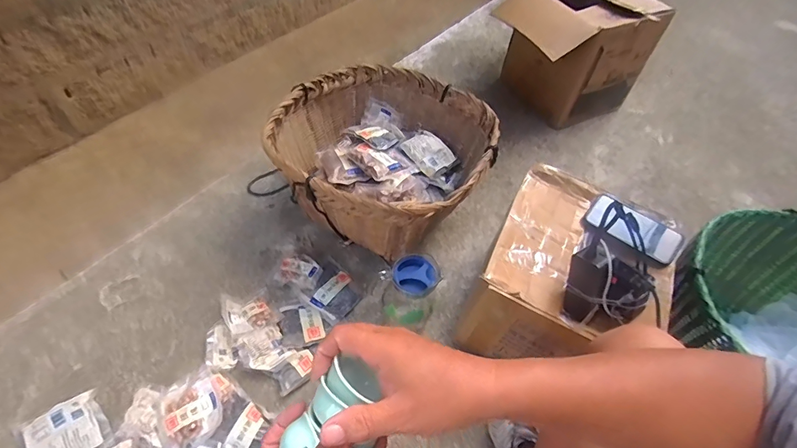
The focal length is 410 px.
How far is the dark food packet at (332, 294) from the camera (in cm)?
99.4
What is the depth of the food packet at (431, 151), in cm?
110.0
